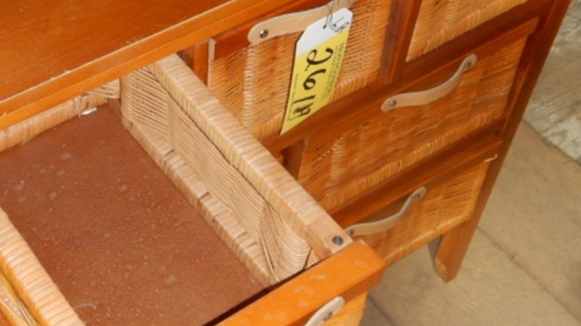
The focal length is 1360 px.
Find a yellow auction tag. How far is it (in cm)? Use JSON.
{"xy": [317, 66], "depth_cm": 122.3}
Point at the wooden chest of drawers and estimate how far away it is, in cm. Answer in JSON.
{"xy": [163, 59], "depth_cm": 113.1}
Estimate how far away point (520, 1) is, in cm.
135.8
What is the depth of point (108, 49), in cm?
103.0
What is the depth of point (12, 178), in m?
1.263
